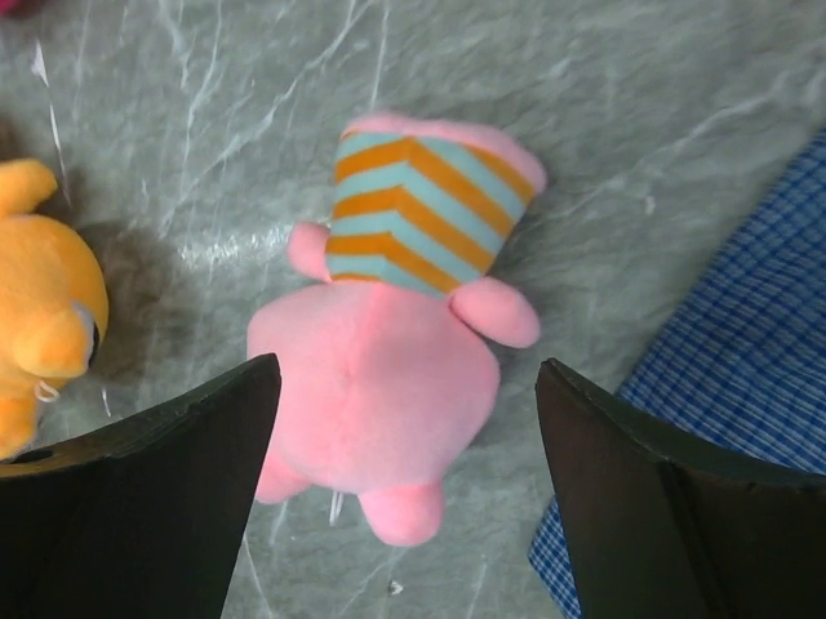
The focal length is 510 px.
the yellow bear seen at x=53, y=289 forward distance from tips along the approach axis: 0.09 meters
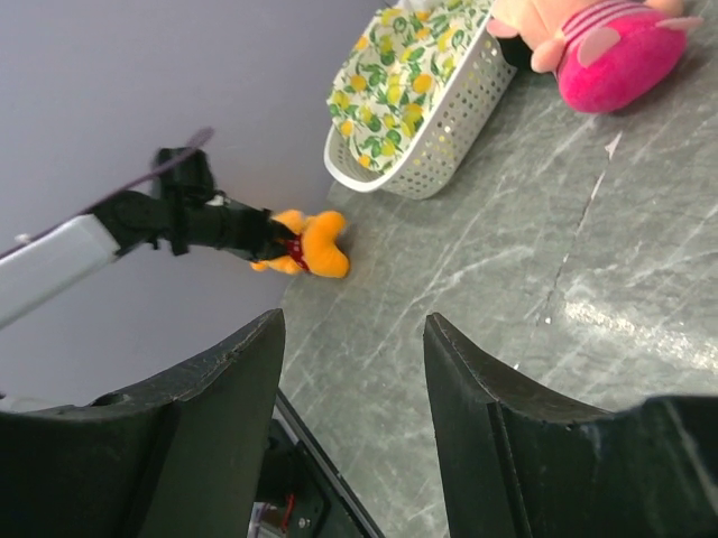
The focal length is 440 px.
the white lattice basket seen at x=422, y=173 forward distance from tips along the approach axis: 0.32 meters
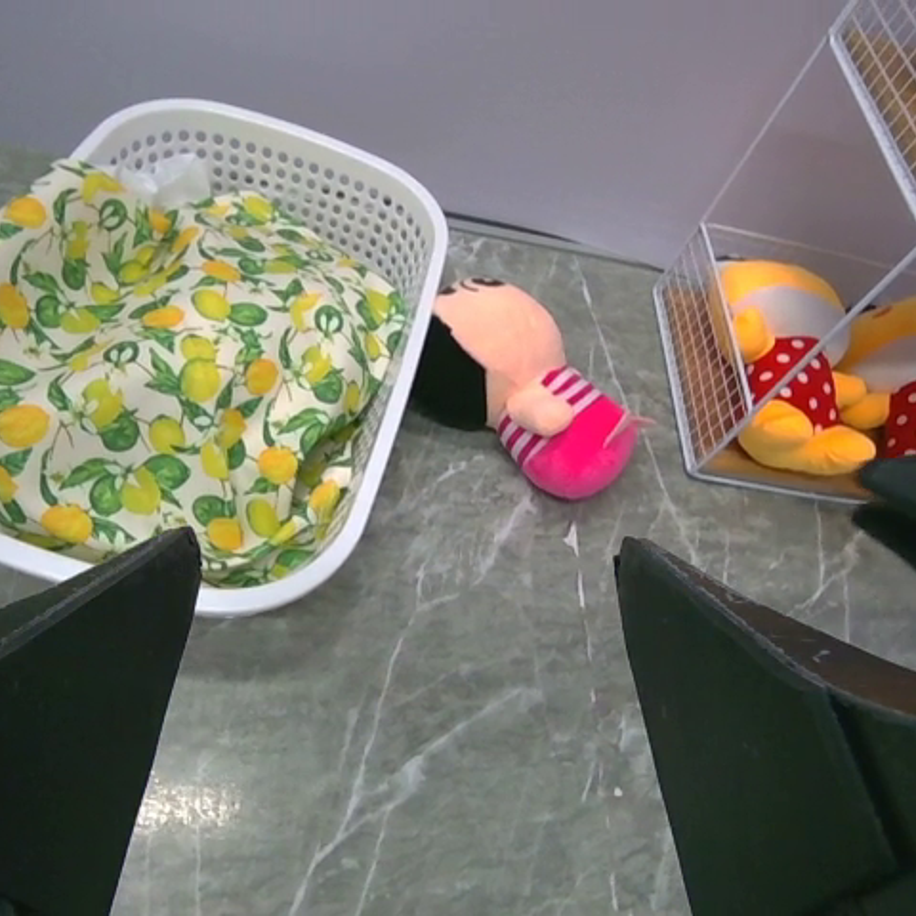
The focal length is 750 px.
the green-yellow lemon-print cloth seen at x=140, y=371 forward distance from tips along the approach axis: 0.20 meters
